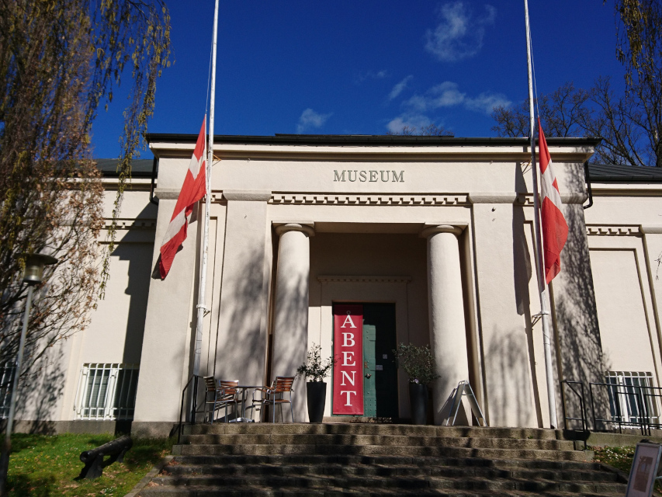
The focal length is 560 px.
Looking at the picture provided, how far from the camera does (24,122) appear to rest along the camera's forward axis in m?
7.68

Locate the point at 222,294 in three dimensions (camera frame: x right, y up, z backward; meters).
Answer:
(-2.31, -0.98, -11.95)

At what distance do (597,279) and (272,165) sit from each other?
27.6 ft

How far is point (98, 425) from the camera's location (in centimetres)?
1228

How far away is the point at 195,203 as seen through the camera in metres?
12.6

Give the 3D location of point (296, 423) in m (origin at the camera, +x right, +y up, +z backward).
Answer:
(-0.62, -3.09, -9.95)

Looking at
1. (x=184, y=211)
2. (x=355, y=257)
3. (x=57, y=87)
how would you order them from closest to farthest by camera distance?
(x=57, y=87) < (x=184, y=211) < (x=355, y=257)

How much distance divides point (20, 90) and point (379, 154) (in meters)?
7.60

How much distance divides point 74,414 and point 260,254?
5.51 m

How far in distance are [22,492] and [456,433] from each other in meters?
6.81

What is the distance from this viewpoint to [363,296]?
46.5 ft

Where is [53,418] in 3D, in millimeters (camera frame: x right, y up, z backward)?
(-6123, -3737, -12394)

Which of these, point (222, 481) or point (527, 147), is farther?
point (527, 147)

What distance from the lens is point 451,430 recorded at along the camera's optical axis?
9.92 m

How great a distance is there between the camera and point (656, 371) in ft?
43.3

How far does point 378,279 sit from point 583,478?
6791mm

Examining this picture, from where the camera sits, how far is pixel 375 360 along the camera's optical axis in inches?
543

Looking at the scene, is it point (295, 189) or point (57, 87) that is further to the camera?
point (295, 189)

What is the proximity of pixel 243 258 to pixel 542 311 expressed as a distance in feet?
21.0

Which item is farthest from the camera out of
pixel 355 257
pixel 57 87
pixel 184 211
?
pixel 355 257

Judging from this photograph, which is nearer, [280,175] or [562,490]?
[562,490]

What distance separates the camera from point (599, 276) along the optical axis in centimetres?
1391

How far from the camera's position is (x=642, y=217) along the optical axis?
14332 mm
